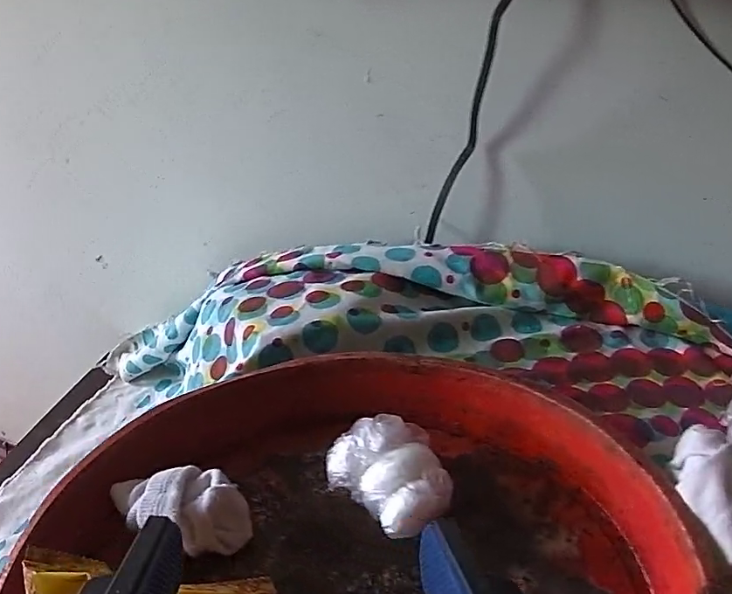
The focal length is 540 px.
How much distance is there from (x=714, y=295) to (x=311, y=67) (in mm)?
388

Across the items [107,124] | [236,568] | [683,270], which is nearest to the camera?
[236,568]

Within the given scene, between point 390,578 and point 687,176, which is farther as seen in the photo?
point 687,176

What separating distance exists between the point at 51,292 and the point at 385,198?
529 millimetres

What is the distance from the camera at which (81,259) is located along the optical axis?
2.073 feet

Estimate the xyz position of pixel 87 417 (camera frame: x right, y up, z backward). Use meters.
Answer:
(-0.331, -0.136, -0.567)

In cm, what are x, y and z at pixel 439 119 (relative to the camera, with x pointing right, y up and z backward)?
(6.1, 14.4, -41.6)

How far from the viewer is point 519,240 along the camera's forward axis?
443 millimetres

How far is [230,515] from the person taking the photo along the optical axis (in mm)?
238

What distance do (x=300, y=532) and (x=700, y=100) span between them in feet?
1.331

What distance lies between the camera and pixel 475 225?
45.1 centimetres

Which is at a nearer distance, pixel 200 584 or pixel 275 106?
pixel 200 584

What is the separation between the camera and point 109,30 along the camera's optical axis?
453 millimetres

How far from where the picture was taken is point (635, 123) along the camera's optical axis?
36.1 cm

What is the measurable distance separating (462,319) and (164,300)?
1.270 ft

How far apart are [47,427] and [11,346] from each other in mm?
373

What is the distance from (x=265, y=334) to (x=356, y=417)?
89 millimetres

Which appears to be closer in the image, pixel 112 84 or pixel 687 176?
pixel 687 176

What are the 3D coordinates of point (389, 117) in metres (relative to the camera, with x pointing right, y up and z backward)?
(0.022, 0.149, -0.428)

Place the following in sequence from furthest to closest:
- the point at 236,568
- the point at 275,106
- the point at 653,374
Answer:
1. the point at 275,106
2. the point at 653,374
3. the point at 236,568

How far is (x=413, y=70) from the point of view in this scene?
0.402 meters

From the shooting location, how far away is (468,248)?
0.424 metres

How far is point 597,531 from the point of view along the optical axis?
0.233 metres
